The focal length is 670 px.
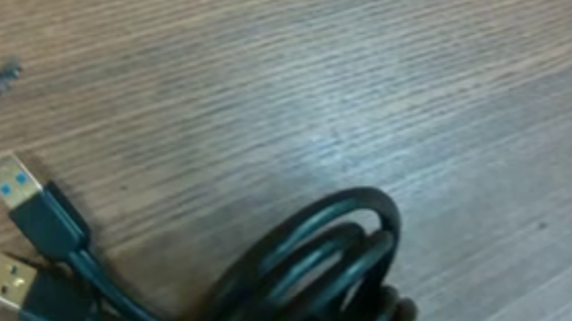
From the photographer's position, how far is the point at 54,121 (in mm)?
187

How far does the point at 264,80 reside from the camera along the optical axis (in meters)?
0.23

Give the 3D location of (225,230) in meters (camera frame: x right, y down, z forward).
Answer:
(-0.020, 0.022, 0.216)

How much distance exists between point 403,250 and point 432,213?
21 millimetres

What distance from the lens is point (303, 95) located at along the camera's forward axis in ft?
0.79

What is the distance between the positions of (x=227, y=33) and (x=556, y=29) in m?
0.18

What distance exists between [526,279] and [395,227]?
0.14 meters

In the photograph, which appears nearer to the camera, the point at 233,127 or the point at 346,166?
the point at 233,127

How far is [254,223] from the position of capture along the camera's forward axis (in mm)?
222

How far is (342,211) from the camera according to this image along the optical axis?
16.1 centimetres

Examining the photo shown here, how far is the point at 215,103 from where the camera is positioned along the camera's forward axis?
220mm

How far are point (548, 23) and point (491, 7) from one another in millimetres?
38

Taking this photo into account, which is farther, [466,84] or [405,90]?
[466,84]

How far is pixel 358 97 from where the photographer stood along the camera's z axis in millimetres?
256

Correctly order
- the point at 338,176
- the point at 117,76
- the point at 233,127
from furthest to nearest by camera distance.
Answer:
1. the point at 338,176
2. the point at 233,127
3. the point at 117,76

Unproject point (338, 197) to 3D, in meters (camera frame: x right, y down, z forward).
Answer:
(0.012, 0.009, 0.161)

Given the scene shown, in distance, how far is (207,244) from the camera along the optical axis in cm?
21.2

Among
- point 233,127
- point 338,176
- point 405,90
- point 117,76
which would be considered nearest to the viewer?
point 117,76

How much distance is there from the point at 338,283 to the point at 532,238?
17.5 centimetres

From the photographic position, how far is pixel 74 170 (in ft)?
0.62

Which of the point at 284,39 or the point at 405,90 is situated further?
the point at 405,90

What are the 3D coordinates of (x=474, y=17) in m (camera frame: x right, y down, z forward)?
(0.080, -0.062, 0.299)

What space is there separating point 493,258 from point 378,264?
12.7cm
